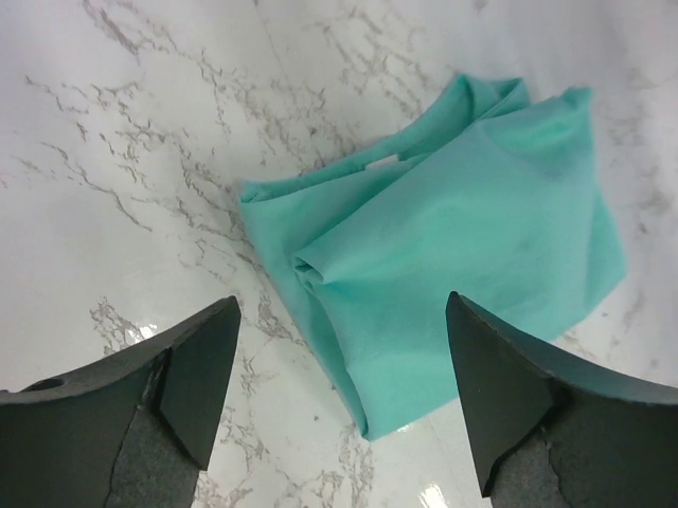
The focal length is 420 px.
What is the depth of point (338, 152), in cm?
26.6
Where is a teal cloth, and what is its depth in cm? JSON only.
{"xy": [488, 211], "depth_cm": 23.7}
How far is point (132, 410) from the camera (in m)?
0.077
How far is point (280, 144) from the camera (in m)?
0.255
